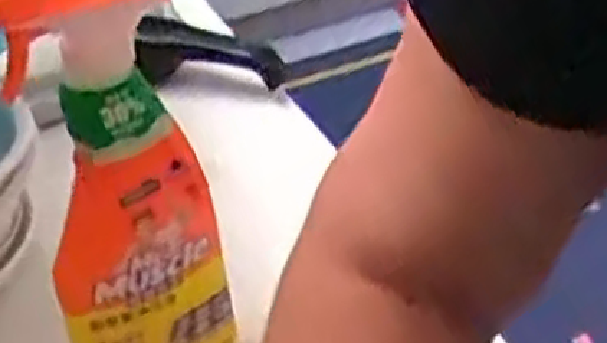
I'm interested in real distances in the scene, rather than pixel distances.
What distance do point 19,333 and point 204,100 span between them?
30.0 centimetres

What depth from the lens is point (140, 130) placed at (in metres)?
0.53

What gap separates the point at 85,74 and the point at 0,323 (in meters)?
0.21

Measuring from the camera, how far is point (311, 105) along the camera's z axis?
2.955ft

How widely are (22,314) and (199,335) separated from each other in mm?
144

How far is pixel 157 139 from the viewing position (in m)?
0.54

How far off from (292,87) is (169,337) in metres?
0.34

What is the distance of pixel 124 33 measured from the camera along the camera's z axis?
1.670ft

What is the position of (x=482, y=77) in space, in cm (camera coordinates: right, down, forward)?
(5.8, -3.1, 33.8)

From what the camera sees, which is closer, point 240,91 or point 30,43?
point 30,43

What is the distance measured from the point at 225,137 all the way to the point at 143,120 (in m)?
0.37

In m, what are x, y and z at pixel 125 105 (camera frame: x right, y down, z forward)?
(-0.089, -0.033, 0.517)

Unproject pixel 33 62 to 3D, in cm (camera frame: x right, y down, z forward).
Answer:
(-13.0, -5.2, 50.0)

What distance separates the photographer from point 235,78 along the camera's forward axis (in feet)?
2.95

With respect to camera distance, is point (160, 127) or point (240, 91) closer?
point (160, 127)

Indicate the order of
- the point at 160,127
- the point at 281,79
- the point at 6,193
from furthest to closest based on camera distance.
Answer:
1. the point at 281,79
2. the point at 6,193
3. the point at 160,127

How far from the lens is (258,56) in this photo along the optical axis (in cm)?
86.1

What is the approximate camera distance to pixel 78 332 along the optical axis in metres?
0.56

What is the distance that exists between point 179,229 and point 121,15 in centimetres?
12.8

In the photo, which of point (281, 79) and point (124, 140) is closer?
point (124, 140)

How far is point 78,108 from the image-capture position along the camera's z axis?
1.794 feet

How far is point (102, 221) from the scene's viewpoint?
0.55m

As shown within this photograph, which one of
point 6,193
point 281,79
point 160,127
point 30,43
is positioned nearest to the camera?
point 30,43
